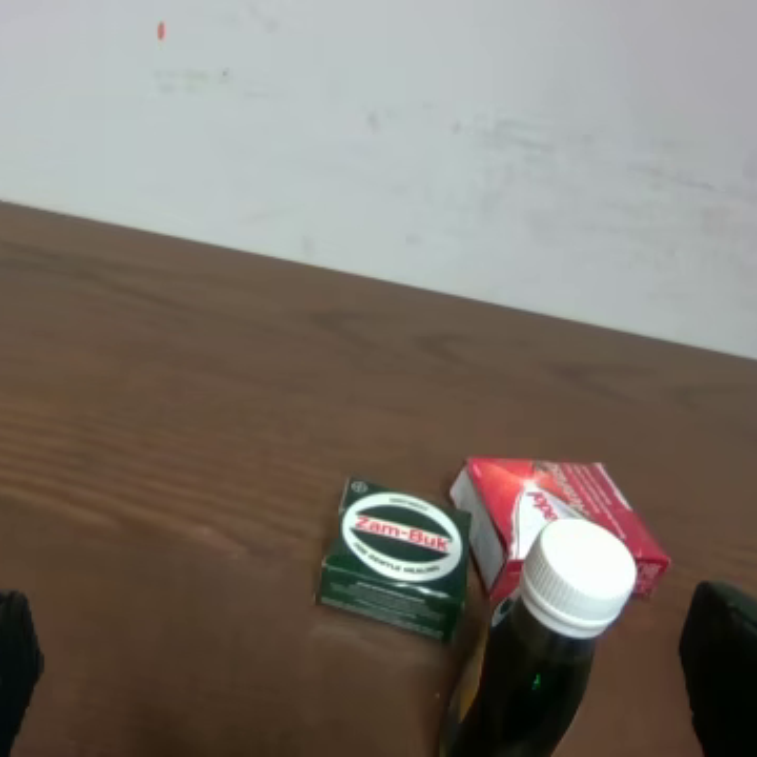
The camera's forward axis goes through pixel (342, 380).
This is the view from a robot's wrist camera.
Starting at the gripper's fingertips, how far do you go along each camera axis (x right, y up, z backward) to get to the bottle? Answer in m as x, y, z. 0.053, -0.064, -0.111
